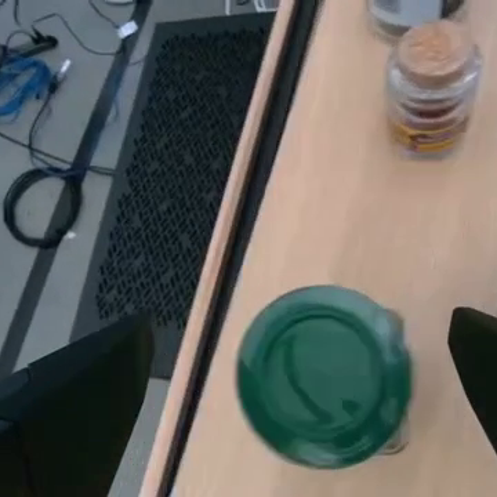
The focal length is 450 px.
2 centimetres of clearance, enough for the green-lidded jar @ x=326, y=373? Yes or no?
No.
